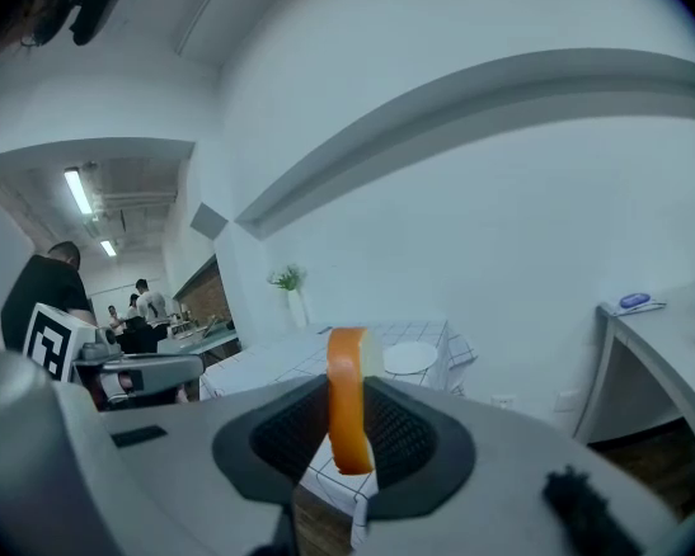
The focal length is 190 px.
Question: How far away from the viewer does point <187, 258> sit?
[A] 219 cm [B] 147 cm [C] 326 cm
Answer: A

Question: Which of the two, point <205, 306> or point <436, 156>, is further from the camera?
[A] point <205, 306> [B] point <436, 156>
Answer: A

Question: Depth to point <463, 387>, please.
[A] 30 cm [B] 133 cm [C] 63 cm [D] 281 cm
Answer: C

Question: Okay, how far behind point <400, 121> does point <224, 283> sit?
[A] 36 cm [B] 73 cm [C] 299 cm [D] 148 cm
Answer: B

